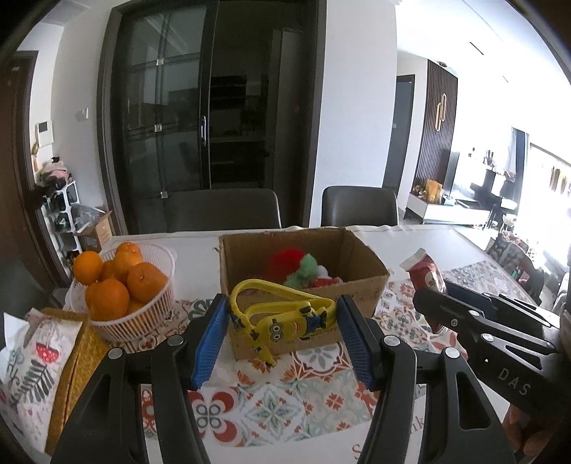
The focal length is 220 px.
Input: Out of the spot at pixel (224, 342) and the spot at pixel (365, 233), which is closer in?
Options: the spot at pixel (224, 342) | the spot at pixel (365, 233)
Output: the spot at pixel (224, 342)
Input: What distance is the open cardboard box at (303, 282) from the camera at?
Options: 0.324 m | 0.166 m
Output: 0.324 m
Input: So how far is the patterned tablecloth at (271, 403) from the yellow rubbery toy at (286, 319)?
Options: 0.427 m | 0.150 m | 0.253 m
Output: 0.253 m
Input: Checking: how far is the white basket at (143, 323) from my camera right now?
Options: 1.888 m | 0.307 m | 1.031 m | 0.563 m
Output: 0.307 m
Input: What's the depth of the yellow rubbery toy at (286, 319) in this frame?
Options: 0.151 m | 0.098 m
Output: 0.098 m
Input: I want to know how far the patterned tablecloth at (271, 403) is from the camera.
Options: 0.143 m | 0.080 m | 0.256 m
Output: 0.256 m
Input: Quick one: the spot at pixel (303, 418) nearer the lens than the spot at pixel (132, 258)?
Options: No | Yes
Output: Yes
